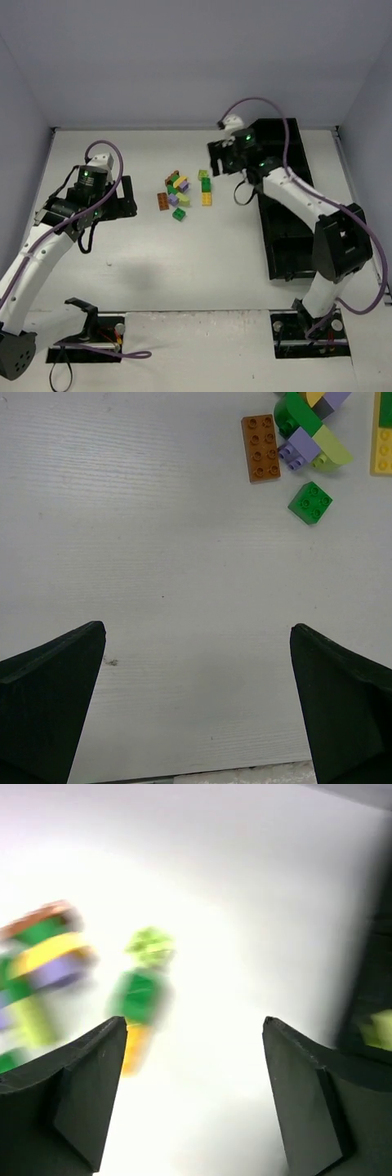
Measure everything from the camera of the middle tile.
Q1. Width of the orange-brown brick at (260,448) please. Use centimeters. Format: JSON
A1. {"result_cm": 3.3}

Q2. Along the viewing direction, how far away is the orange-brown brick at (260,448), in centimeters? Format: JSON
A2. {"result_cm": 32.4}

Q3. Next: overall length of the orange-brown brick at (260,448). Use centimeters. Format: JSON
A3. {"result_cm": 6.4}

